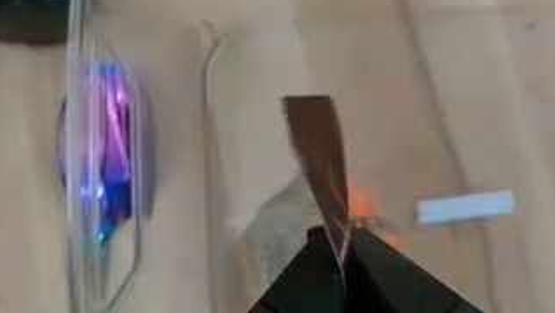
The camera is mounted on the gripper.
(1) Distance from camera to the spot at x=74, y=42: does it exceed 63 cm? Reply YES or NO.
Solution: NO
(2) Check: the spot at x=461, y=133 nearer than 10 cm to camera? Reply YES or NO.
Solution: NO
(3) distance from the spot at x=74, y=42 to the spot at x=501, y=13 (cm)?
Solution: Approximately 18.9 cm
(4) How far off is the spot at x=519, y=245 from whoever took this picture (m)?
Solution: Approximately 0.232 m
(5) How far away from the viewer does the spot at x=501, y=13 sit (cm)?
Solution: Approximately 24.5 cm
